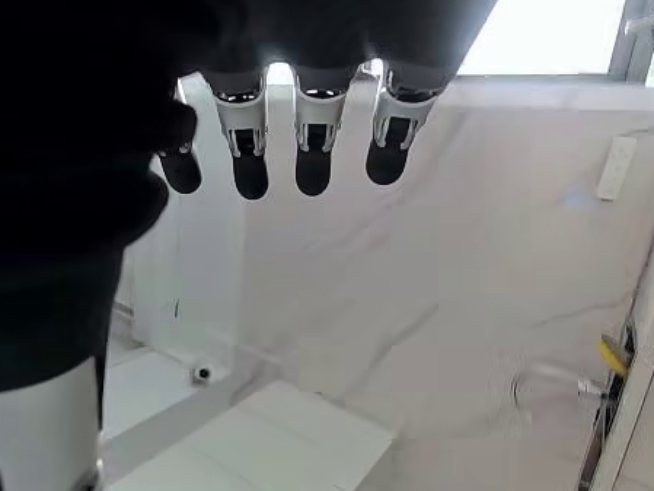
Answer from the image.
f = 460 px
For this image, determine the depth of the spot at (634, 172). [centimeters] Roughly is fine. Estimated at 173 cm.
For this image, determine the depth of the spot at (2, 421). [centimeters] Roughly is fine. Estimated at 5 cm.
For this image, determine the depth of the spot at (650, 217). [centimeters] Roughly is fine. Estimated at 173 cm.
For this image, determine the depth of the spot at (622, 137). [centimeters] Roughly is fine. Estimated at 173 cm.
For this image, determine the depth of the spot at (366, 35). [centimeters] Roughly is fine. Estimated at 6 cm.
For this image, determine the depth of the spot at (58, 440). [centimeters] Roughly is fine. Estimated at 6 cm.
